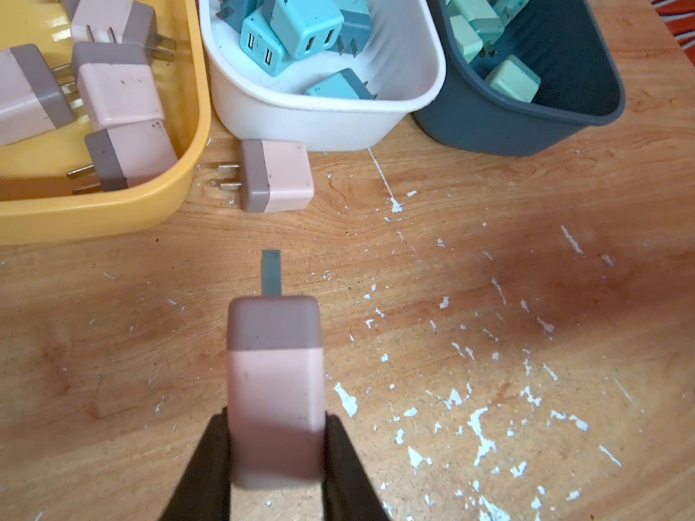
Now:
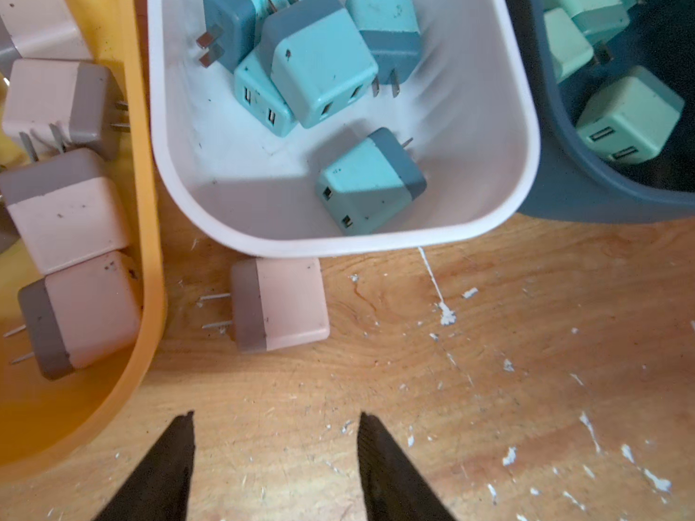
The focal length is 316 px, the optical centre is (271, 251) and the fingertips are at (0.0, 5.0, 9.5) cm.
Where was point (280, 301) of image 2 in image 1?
[280, 165]
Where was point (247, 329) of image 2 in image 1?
[255, 182]
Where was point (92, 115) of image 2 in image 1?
[141, 32]
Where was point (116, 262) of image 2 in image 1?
[160, 123]
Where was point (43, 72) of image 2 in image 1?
[106, 0]
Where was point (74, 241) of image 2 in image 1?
[131, 104]
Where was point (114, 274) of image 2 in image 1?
[159, 130]
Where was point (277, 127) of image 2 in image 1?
[271, 67]
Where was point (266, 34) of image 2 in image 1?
out of view
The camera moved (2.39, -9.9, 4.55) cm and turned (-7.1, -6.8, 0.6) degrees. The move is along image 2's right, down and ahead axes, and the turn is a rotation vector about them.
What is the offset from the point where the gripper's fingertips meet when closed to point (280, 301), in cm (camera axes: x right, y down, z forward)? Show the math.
Match in image 1: (280, 165)
Lens distortion: small
With the camera's turn undone = (280, 165) rotated by (7.1, 6.8, -0.6) degrees = (318, 120)
Parallax in y = 120 - 301 = -181 px
Pixels from centre = 120 - 251 = -131 px
Depth = (focal length * move down - pixels from centre * move ahead) / parallax = (316 * (-9.9) - (-131) * 4.55) / (-181) = (-3128.4 - (-596.05)) / (-181) = -2532.35 / (-181) = 14.0 cm
Right of the camera = (x - centre x) * depth / focal length = (280 - 271) * 14.0 / 316 = 0.4 cm
Down from the camera = (y - centre y) * depth / focal length = (301 - 251) * 14.0 / 316 = 2.2 cm
From the fingertips = (right, down, depth) - fingertips = (0.4, 2.2, 14.0) - (0.0, 5.0, 9.5) = (0.4, -2.8, 4.5) cm
Is that point where the fingertips would close? no
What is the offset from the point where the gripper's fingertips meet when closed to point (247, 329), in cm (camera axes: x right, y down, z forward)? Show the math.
Match in image 1: (255, 182)
Lens distortion: small
With the camera's turn undone = (255, 182) rotated by (7.1, 6.8, -0.6) degrees = (292, 139)
Parallax in y = 139 - 329 = -190 px
Pixels from centre = 139 - 251 = -112 px
Depth = (focal length * move down - pixels from centre * move ahead) / parallax = (316 * (-9.9) - (-112) * 4.55) / (-190) = (-3128.4 - (-509.6)) / (-190) = -2618.8 / (-190) = 13.8 cm
Right of the camera: about -1.0 cm
Down from the camera: about 3.2 cm
From the fingertips = (right, down, depth) - fingertips = (-1.0, 3.2, 13.8) - (0.0, 5.0, 9.5) = (-1.0, -1.8, 4.3) cm
Is that point where the fingertips would close? no
